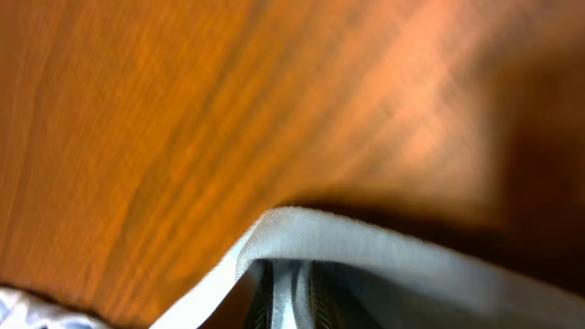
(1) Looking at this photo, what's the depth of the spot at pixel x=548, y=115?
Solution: 6.2 centimeters.
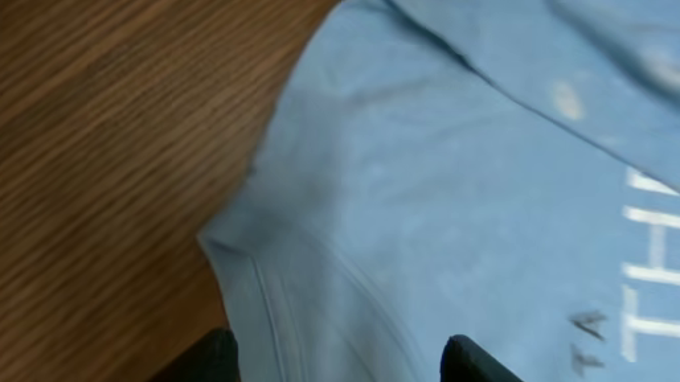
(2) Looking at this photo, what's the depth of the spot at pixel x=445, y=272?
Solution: 17.6 centimeters.
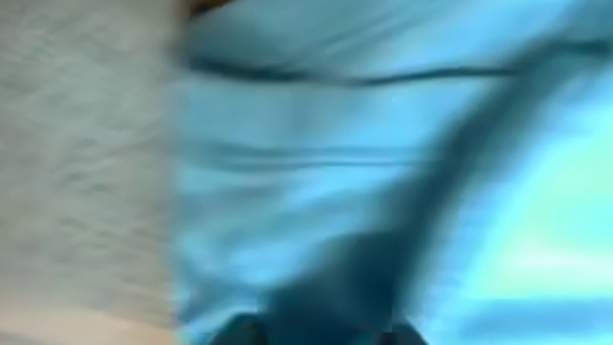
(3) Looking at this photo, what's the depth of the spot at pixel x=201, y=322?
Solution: 14.9 centimeters.
